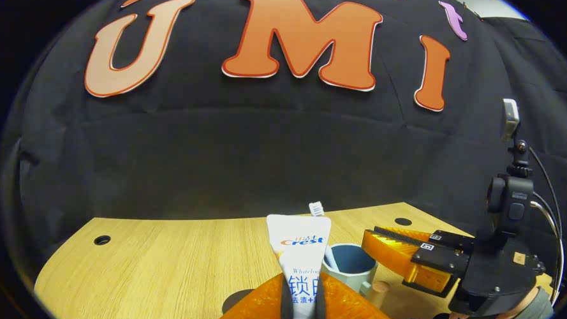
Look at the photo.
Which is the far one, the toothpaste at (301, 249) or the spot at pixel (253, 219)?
the spot at pixel (253, 219)

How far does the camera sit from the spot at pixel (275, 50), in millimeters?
394 millimeters

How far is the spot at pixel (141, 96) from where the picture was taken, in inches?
14.3 inches

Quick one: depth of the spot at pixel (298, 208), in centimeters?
56.0 centimeters

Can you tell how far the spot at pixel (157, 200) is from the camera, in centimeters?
45.3 centimeters

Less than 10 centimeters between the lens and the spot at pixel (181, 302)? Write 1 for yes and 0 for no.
0

